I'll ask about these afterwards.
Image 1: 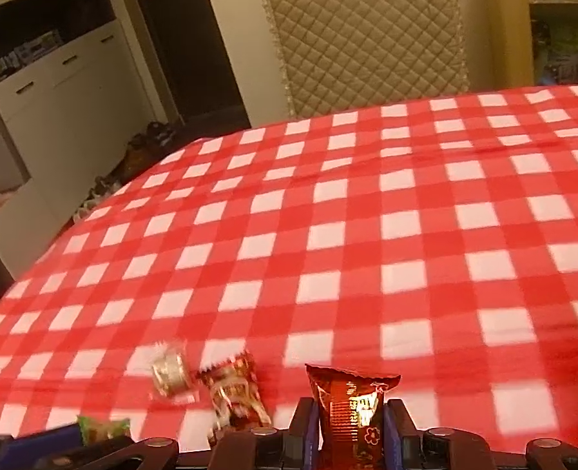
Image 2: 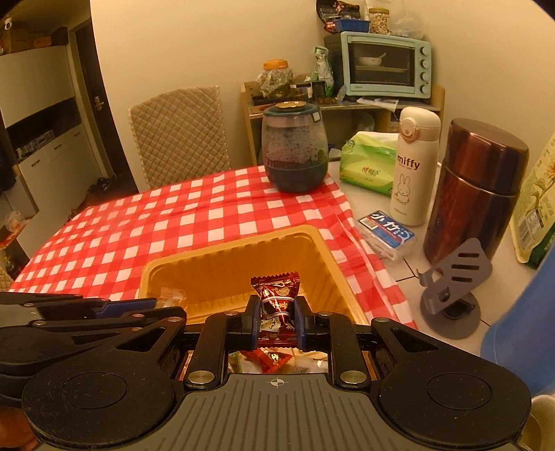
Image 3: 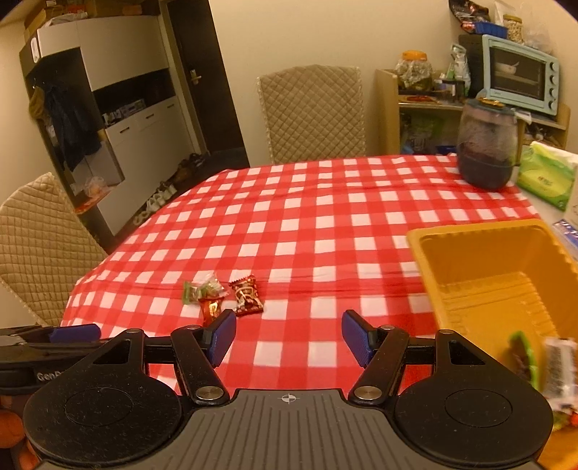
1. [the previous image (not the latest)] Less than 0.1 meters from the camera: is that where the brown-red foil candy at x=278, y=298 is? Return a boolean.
false
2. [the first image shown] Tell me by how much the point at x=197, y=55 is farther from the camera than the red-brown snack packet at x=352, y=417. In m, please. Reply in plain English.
Behind the red-brown snack packet at x=352, y=417, at a greater camera distance, sits the point at x=197, y=55, by 2.82 meters.
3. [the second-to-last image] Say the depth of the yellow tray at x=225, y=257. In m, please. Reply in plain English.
Measured from the camera, the yellow tray at x=225, y=257 is 0.30 meters away.
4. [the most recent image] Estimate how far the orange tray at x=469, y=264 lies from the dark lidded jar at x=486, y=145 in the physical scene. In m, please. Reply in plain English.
distance from the dark lidded jar at x=486, y=145 to the orange tray at x=469, y=264 is roughly 0.26 meters
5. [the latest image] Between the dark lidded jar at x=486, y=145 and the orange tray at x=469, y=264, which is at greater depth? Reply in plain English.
Of the two, the dark lidded jar at x=486, y=145 and the orange tray at x=469, y=264, the farther is the dark lidded jar.
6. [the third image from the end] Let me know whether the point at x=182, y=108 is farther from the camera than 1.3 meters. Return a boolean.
true
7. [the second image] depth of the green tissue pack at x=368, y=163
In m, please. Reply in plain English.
The z-distance from the camera to the green tissue pack at x=368, y=163 is 0.46 meters.
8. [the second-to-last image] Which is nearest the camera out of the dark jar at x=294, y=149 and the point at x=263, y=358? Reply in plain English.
Looking at the dark jar at x=294, y=149 and the point at x=263, y=358, the camera sits closer to the point at x=263, y=358.
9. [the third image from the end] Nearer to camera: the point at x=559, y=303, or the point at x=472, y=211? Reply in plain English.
Between the point at x=472, y=211 and the point at x=559, y=303, the nearer to the camera turns out to be the point at x=559, y=303.
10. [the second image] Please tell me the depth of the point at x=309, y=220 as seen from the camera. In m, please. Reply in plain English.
Relative to the camera, the point at x=309, y=220 sits at a depth of 0.42 meters.
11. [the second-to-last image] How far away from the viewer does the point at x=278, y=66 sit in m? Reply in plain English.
The range from the camera to the point at x=278, y=66 is 0.96 meters.
